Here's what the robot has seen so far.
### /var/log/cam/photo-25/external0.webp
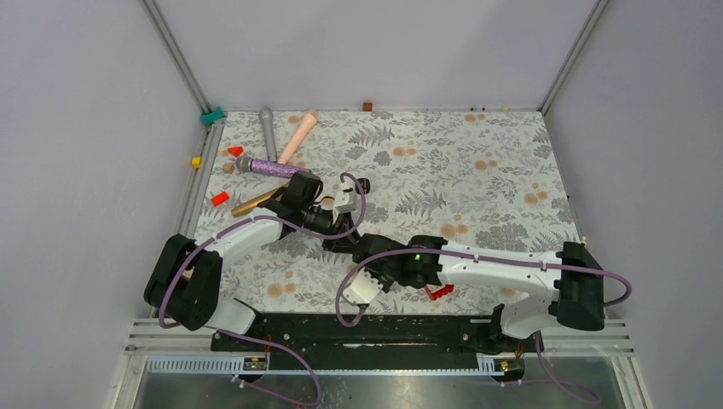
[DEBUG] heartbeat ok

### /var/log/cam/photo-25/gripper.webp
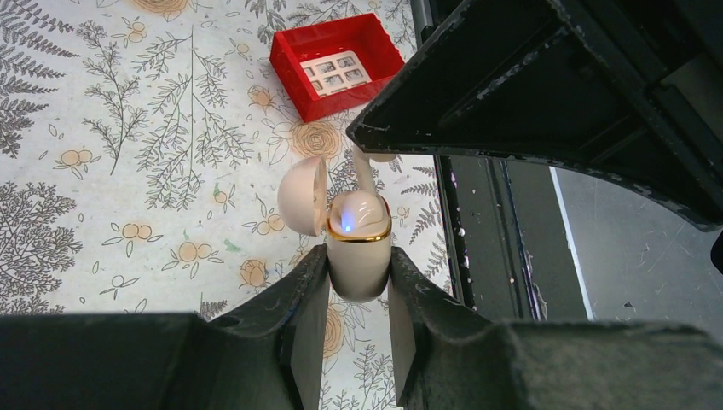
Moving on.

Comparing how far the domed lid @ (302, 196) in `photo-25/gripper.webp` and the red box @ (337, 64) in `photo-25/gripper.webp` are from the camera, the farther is the red box.
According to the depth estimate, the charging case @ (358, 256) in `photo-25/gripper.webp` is 12 centimeters from the camera.
